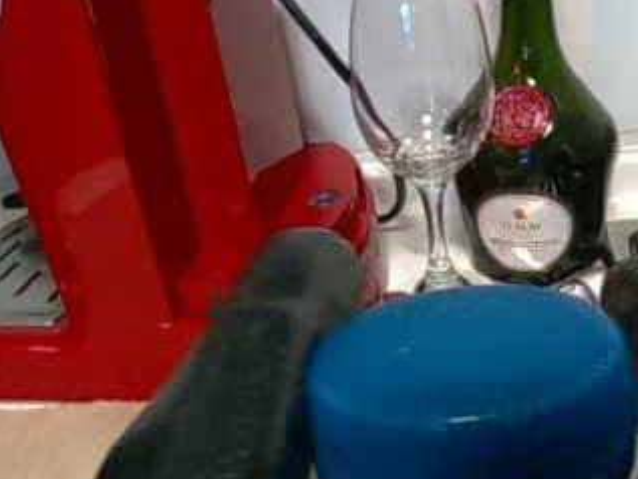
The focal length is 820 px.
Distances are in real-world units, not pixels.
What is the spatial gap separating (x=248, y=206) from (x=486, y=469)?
0.383 metres

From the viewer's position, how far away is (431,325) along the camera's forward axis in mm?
82

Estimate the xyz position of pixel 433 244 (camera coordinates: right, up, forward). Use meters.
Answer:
(0.067, -0.002, 0.465)

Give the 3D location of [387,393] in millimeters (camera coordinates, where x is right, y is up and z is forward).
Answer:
(6, -13, 70)

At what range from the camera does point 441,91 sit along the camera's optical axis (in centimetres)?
42.1

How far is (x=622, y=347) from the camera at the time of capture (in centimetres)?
7.5

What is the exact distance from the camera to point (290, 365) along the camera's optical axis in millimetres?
75

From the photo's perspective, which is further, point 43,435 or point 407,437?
point 43,435

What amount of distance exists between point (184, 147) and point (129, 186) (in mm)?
40

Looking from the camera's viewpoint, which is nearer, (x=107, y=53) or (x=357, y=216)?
(x=107, y=53)

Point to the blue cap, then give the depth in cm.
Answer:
(471, 415), 6.6 cm

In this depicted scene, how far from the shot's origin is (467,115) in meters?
0.426

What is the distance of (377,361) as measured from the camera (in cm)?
7.6

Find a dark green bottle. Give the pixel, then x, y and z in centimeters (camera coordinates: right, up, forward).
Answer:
[530,131], at (11.7, 6.0, 43.8)

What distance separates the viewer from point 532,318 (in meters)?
0.081

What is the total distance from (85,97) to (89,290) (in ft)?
0.338

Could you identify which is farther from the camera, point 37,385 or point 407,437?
point 37,385

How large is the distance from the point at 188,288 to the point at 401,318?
0.347 metres

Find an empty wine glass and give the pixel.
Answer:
[419,103]

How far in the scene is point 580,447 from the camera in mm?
67
